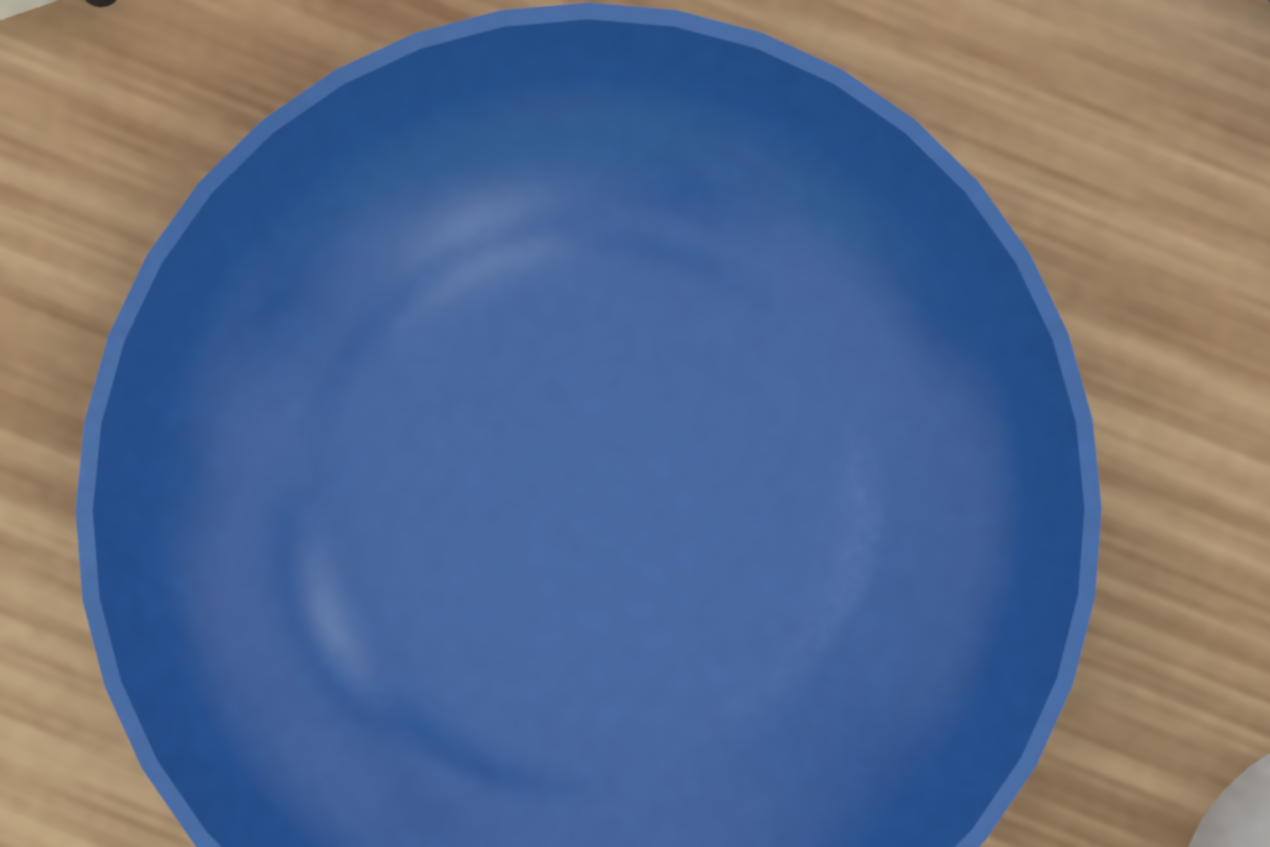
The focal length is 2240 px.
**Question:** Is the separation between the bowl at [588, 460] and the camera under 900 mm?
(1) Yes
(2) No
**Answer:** (1) Yes

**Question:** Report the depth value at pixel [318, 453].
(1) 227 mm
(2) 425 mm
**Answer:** (2) 425 mm

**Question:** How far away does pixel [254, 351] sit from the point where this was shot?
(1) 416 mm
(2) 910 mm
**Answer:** (1) 416 mm

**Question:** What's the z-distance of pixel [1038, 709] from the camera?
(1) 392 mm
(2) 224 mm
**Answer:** (1) 392 mm

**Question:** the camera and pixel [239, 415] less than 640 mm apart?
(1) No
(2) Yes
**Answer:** (2) Yes

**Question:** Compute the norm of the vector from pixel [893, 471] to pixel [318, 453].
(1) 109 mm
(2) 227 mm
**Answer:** (1) 109 mm

